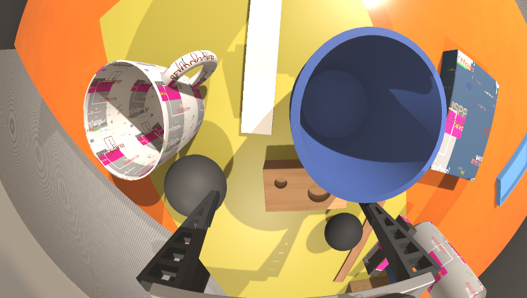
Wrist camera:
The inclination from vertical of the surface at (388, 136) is 5 deg.
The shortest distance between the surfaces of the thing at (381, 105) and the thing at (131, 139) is 5.5 centimeters.
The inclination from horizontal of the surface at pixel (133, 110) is 82 deg.
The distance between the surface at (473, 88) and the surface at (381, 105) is 12.5 centimeters.
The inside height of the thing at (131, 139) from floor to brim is 7.6 centimeters.
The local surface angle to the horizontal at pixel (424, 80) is 90 deg.
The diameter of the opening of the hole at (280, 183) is 1.1 centimeters.
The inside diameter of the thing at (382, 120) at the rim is 7.7 centimeters.
